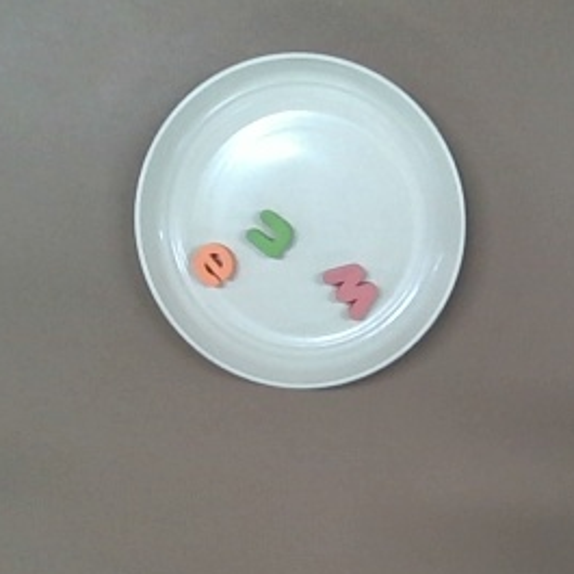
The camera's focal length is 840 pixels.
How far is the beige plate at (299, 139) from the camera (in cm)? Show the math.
Real size ≈ 20.0 cm
Edges: (301, 55), (301, 388)
Size in pixels = 388 − 55 = 333 px
Distance = focal length × real size / size in pixels = 840 × 20.0 / 333 = 50.5 cm
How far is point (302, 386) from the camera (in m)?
0.529
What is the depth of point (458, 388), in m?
0.548
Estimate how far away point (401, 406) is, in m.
0.551
